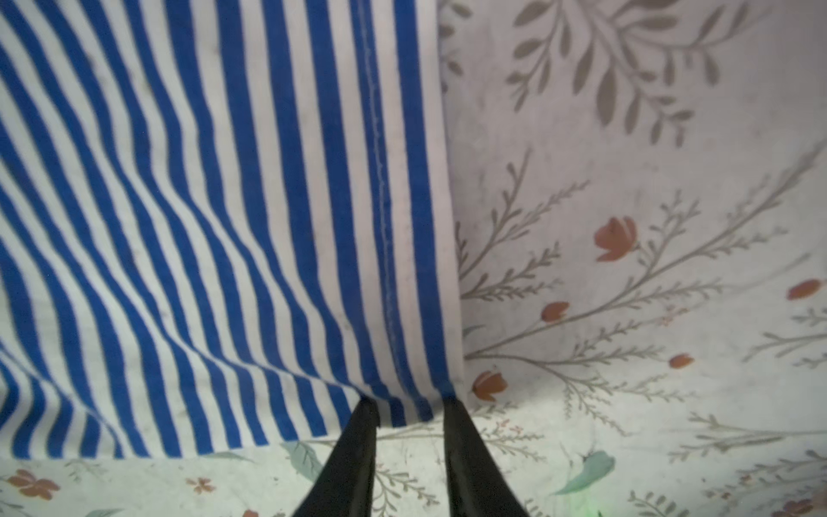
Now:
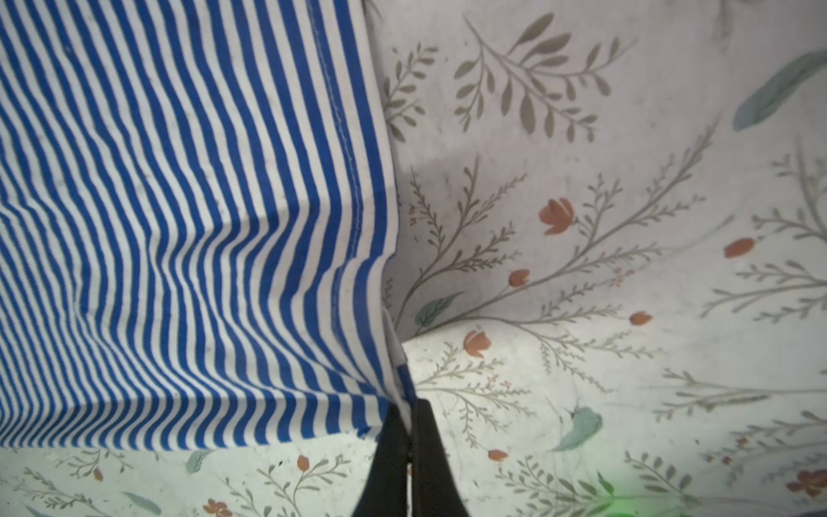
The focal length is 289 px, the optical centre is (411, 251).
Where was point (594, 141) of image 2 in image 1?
[682, 146]
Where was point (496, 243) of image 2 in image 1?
[534, 268]
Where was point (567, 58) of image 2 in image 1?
[675, 22]
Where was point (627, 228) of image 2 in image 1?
[693, 260]
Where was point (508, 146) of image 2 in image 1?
[573, 140]
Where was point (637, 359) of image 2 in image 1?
[666, 403]
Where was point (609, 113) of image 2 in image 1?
[710, 110]
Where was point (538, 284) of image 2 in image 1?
[576, 319]
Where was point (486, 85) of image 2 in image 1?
[559, 44]
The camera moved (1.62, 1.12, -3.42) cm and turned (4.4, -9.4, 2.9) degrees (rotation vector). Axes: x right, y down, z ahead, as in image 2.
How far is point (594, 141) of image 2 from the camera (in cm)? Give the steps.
Same point in image 1: (682, 146)
Lens distortion: small
With the camera's turn undone = (682, 146) rotated by (-4.4, 9.4, -2.9) degrees = (771, 136)
Shift in x = 771 - 594 = 177 px
Pixels from centre = 771 - 411 = 360 px
Depth = (focal length × move right - pixels from centre × move ahead) / shift = (289 × 1.62 - 360 × (-3.42)) / 177 = (468.18 - (-1231.2)) / 177 = 1699.38 / 177 = 9.6 cm
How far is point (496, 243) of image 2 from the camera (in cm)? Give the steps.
Same point in image 1: (534, 268)
Lens distortion: small
With the camera's turn undone = (534, 268) rotated by (-4.4, 9.4, -2.9) degrees = (597, 285)
Shift in x = 597 - 496 = 101 px
Pixels from centre = 597 - 411 = 186 px
Depth = (focal length × move right - pixels from centre × move ahead) / shift = (289 × 1.62 - 186 × (-3.42)) / 101 = (468.18 - (-636.12)) / 101 = 1104.3 / 101 = 10.9 cm
